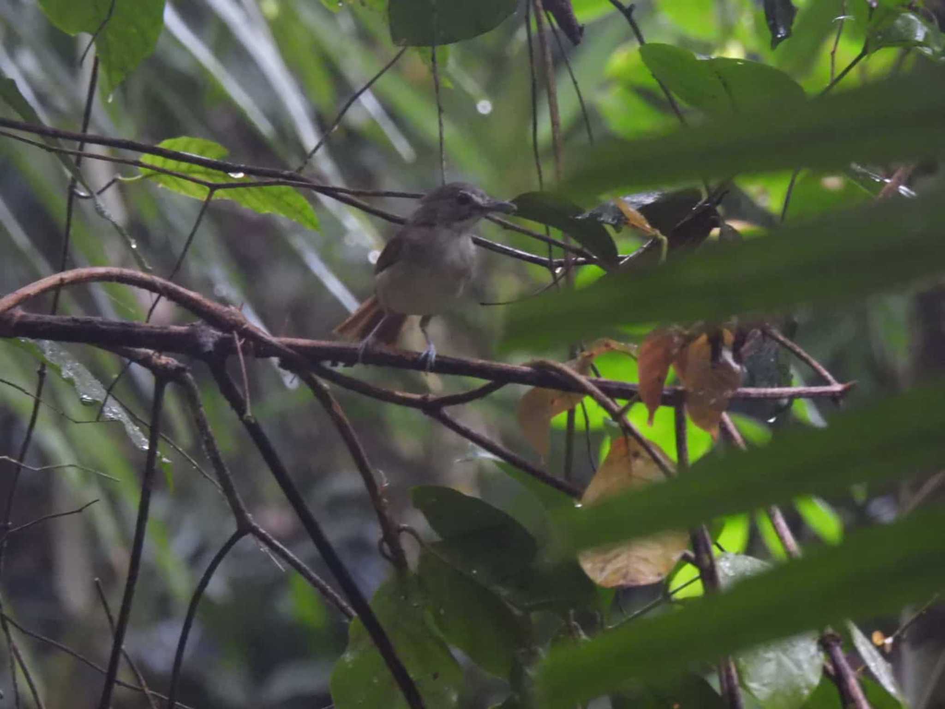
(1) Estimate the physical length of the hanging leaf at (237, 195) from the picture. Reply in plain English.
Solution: The real-world length of the hanging leaf at (237, 195) comes to approximately 0.118 meters.
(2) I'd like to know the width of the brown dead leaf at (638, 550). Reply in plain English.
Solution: The true width of the brown dead leaf at (638, 550) is 0.058 meters.
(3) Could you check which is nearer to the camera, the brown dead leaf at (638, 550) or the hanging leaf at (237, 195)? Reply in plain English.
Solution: Measured from the camera, the closer of the brown dead leaf at (638, 550) and the hanging leaf at (237, 195) is the brown dead leaf.
